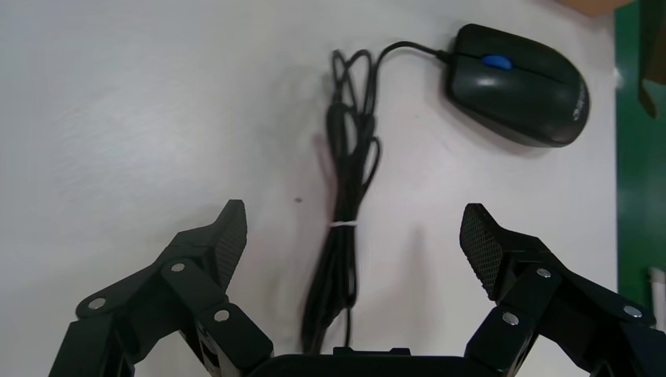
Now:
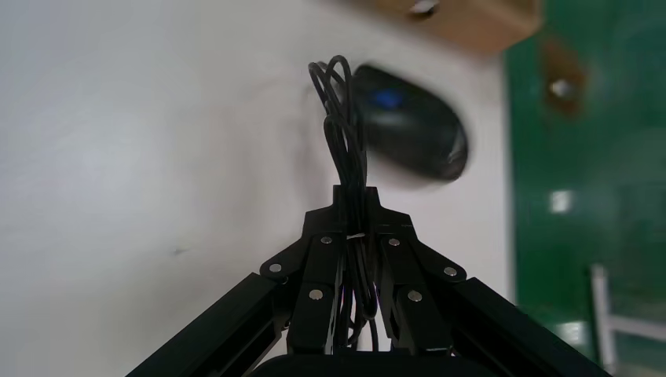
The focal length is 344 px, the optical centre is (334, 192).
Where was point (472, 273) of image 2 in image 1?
[578, 249]
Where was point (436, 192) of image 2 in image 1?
[542, 157]
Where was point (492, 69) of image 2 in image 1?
[604, 29]
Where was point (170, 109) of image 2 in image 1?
[287, 51]
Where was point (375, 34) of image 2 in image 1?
out of view
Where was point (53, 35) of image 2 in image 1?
out of view
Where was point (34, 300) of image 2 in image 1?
[159, 237]
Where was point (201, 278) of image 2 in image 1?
[313, 229]
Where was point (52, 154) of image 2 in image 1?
[176, 90]
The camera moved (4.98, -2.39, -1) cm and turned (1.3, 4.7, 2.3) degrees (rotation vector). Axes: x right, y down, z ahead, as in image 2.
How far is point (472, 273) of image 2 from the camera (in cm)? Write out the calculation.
In image 1: (578, 249)
Lens distortion: small
Corrected for the turn = (578, 249) rotated by (-1.3, -4.7, -2.3) degrees = (541, 245)
Parallax in x = 541 - 472 = 69 px
Pixels from centre = 541 - 334 = 207 px
Depth = (focal length × move right - pixels from centre × move ahead) / parallax = (344 × 4.98 - 207 × (-1)) / 69 = (1713.12 - (-207)) / 69 = 1920.12 / 69 = 27.8 cm
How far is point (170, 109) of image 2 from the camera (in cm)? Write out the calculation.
In image 1: (287, 51)
Lens distortion: small
Corrected for the turn = (287, 51) rotated by (-1.3, -4.7, -2.3) degrees = (253, 61)
Parallax in x = 253 - 170 = 83 px
Pixels from centre = 253 - 334 = -81 px
Depth = (focal length × move right - pixels from centre × move ahead) / parallax = (344 × 4.98 - (-81) × (-1)) / 83 = (1713.12 - 81) / 83 = 1632.12 / 83 = 19.7 cm
